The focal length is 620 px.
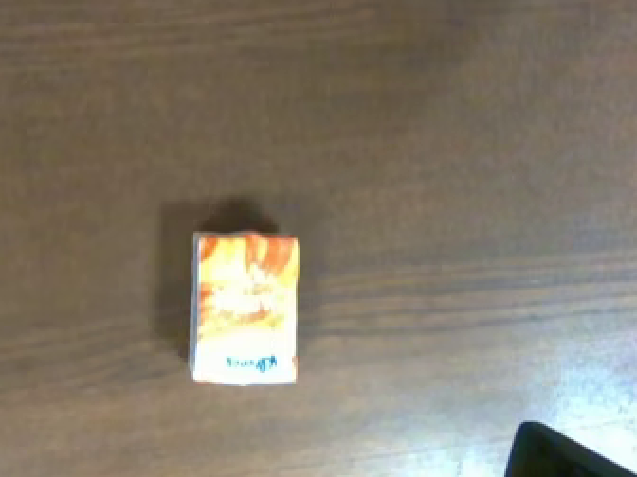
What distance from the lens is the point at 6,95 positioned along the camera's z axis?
299 millimetres

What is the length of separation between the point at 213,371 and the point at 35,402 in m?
0.100

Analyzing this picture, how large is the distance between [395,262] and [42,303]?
19.6 centimetres

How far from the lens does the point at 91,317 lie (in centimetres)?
31.5

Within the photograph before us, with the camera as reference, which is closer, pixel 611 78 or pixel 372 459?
pixel 372 459

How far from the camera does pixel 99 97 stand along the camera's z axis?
312mm

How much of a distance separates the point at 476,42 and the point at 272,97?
0.122m

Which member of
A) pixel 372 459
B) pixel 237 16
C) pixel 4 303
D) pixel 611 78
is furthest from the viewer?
pixel 611 78

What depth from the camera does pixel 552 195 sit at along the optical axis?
38.3 centimetres

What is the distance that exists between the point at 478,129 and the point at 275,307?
0.159m

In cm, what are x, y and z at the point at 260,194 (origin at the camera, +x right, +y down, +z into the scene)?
(-3.2, -2.4, 33.7)

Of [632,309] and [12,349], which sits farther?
[632,309]

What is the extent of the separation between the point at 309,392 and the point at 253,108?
0.527ft

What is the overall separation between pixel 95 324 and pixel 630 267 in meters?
0.313

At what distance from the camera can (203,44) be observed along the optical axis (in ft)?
1.070

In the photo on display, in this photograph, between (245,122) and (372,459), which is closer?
(245,122)

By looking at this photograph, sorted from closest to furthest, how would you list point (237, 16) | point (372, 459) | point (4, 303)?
point (4, 303)
point (237, 16)
point (372, 459)

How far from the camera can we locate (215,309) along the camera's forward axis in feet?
0.989

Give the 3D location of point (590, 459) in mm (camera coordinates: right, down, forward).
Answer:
(36, 30, 89)

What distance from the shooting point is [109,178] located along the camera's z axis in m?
0.315

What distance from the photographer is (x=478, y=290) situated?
1.224ft

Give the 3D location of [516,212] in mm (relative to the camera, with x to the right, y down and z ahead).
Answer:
(111, -15, 378)

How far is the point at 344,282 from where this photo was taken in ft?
1.153
